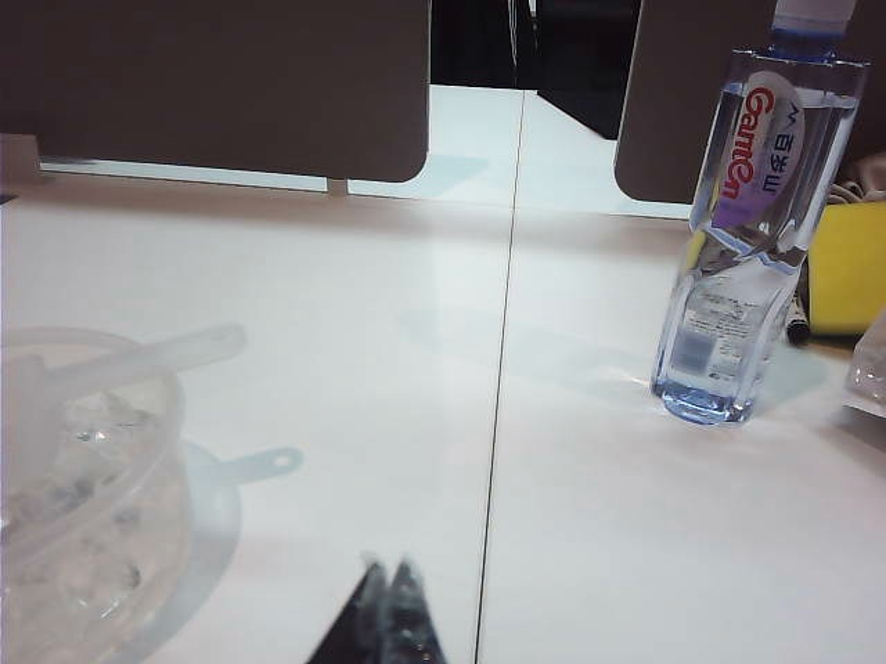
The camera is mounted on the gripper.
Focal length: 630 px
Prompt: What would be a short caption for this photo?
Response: Tabletop with bottle and clear container

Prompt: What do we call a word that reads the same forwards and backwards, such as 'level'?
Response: A palindrome

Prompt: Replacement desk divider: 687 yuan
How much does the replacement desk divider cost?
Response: 687 yuan

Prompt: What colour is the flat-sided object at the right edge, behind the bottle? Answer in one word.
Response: Yellow

Prompt: Estimate how much forward motion is left before the fingertips come level with the tub @ x=83, y=486. Roughly is fine.
Response: approximately 14 cm

Prompt: how much do we shift the wrist sideways to center the fingers on the tub @ x=83, y=486
Roughly is fine.
Response: left 16 cm

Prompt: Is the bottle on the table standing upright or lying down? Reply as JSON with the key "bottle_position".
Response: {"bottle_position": "upright"}

